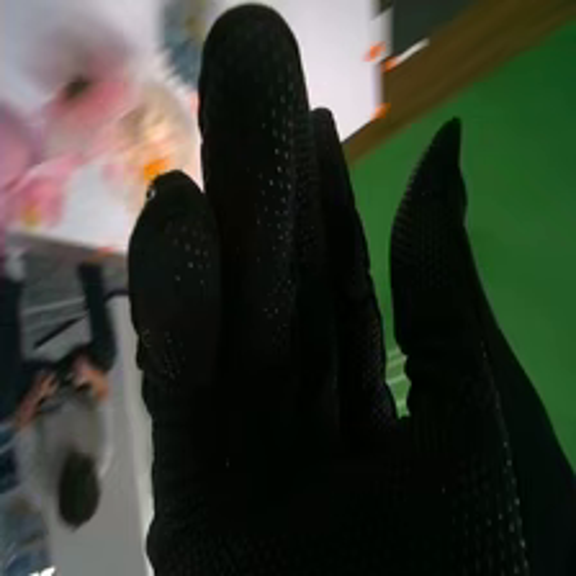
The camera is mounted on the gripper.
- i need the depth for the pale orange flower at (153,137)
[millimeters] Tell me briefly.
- The distance between the lens and the pale orange flower at (153,137) is 197 mm.
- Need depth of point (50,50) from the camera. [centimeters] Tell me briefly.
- In this image, the depth of point (50,50) is roughly 14.8 cm.
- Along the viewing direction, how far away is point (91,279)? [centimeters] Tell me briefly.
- Relative to the camera, point (91,279) sits at a depth of 194.8 cm.
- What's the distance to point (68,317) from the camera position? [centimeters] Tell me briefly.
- Point (68,317) has a depth from the camera of 235.0 cm.
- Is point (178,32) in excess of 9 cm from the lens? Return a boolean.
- True
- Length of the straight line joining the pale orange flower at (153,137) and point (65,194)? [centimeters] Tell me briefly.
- The distance separating the pale orange flower at (153,137) and point (65,194) is roughly 9.2 cm.
